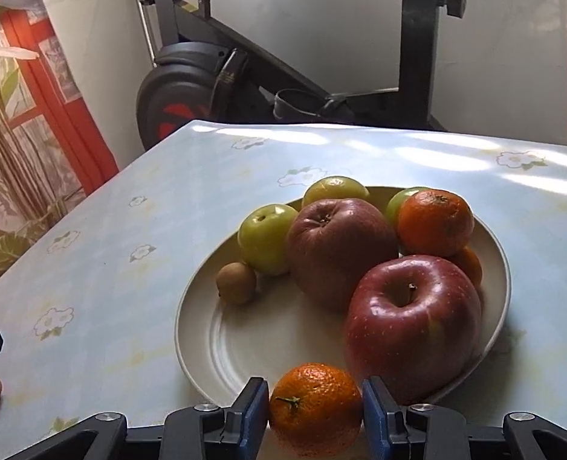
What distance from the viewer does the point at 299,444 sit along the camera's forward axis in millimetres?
126

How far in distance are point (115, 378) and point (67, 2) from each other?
121.3cm

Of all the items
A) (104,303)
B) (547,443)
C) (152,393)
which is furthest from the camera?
(104,303)

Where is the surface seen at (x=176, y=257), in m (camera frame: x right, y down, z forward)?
(-0.092, 0.022, 0.379)

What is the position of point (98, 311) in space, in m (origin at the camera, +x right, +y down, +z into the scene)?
(-0.155, 0.064, 0.350)

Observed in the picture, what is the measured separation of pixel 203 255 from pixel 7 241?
609mm

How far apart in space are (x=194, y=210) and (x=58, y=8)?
1.04 m

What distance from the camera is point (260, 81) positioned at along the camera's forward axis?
3.148 ft

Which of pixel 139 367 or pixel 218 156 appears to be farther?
pixel 218 156

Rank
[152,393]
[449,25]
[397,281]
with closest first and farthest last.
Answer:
[397,281] → [152,393] → [449,25]

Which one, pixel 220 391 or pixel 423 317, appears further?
pixel 220 391

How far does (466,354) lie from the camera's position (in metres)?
0.18

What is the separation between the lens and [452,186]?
0.35 meters

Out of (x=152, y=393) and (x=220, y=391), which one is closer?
(x=220, y=391)

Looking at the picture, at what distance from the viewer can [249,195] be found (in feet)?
1.41

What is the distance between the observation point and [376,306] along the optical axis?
7.41 inches

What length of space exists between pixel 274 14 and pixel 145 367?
3.626 ft

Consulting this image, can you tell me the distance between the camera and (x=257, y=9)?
45.69 inches

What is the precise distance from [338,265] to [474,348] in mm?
83

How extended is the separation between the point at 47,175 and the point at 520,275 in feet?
2.78

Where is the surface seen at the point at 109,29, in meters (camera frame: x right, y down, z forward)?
(-0.530, -0.615, 1.204)

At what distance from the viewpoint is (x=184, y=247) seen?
390 mm

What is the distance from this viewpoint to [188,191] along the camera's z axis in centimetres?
47.9
